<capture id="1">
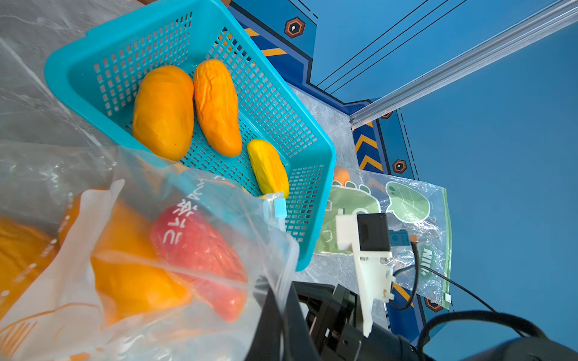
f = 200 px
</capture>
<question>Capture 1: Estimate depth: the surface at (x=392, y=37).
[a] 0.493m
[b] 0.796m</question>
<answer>a</answer>
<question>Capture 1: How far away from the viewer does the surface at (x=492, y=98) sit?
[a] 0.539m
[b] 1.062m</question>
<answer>a</answer>
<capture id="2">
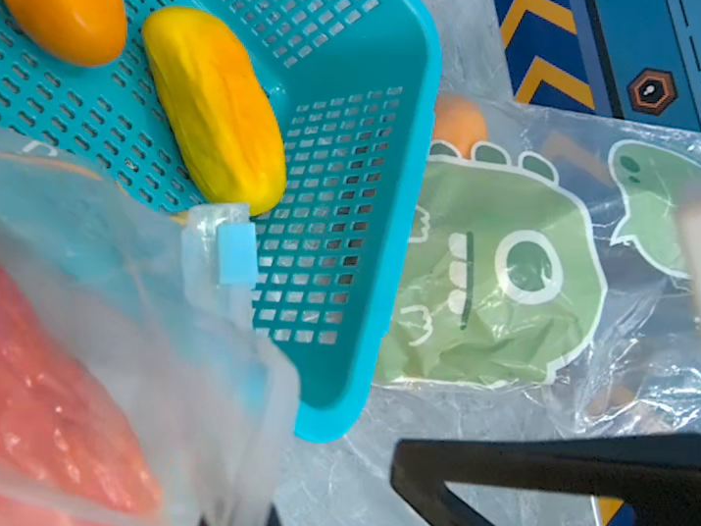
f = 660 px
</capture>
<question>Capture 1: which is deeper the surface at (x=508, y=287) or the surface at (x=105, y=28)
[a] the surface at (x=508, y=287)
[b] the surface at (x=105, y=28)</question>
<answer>a</answer>
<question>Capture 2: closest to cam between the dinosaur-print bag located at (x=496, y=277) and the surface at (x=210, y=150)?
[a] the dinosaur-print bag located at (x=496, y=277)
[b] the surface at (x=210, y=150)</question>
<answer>b</answer>
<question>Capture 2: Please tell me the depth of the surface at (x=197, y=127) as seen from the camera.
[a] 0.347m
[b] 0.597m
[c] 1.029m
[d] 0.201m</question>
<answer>a</answer>
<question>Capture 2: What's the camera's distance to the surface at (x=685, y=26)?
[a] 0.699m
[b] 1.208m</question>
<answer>a</answer>
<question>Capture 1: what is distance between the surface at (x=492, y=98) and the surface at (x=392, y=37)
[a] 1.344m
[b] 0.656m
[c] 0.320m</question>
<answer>c</answer>
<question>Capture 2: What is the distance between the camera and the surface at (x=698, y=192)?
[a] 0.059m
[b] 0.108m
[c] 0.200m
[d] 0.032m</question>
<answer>b</answer>
